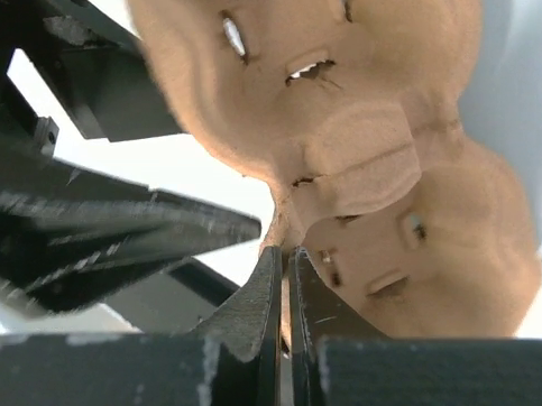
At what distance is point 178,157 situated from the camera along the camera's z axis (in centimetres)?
29.8

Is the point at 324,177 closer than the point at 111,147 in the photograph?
Yes

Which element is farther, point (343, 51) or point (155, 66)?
point (343, 51)

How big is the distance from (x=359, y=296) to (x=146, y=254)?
0.260 feet

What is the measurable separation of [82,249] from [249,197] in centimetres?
15.0

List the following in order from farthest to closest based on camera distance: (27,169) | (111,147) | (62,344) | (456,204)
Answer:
(111,147)
(456,204)
(27,169)
(62,344)

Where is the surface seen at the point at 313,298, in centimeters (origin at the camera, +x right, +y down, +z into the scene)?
(0.9, 2.1, 9.7)

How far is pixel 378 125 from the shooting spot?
137 millimetres

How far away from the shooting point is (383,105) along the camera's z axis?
0.446 feet

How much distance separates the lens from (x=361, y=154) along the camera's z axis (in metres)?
0.137

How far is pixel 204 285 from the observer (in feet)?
1.197

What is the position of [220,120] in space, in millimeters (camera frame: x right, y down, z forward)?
(-15, -25, 135)

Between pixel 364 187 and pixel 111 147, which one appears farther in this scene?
pixel 111 147

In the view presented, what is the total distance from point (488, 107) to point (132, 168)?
254mm

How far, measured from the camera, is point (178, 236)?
13.9cm

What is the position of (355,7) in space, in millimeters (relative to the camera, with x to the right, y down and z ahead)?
(28, -64, 143)

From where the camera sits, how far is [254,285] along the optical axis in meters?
0.106

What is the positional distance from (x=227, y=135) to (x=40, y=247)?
0.207 feet

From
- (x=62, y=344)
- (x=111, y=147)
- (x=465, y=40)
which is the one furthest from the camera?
(x=111, y=147)

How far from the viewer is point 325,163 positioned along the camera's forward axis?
5.38 inches

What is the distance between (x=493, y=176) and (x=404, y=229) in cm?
3.7

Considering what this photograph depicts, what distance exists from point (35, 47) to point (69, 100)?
2.4 centimetres

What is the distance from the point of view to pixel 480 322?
0.554 feet
